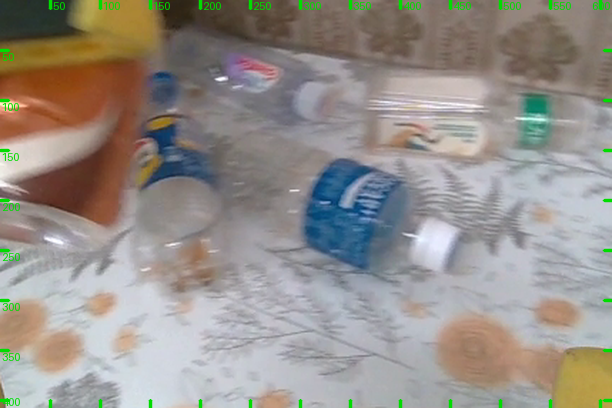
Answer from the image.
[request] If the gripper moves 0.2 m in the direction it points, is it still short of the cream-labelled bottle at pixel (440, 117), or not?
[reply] yes
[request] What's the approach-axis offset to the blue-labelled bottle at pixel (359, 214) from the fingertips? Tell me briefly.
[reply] 0.216 m in the pointing direction.
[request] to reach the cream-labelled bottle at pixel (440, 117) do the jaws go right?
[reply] yes
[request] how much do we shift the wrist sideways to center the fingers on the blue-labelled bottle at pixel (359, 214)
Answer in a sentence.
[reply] It comes to 0.052 m to the right.
